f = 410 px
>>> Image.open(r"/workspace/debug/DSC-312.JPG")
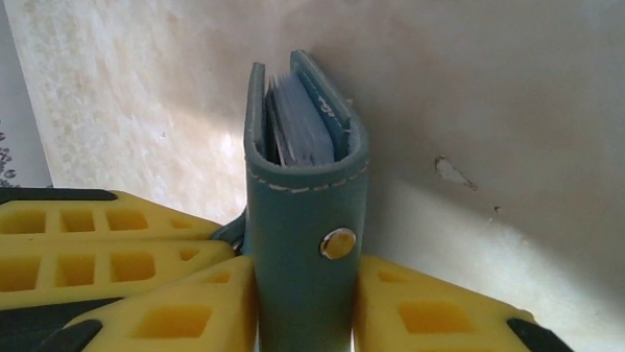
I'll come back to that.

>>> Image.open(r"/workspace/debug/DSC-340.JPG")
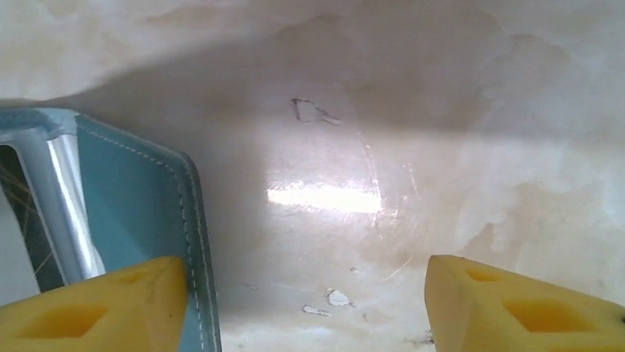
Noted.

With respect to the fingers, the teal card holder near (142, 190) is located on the left.
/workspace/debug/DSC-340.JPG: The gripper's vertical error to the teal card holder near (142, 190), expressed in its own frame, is 0.2 cm up.
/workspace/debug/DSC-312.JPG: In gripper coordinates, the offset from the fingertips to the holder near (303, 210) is 0.1 cm to the left, 2.7 cm up and 1.1 cm back.
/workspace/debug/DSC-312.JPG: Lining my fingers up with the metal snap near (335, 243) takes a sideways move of 0.5 cm to the right.
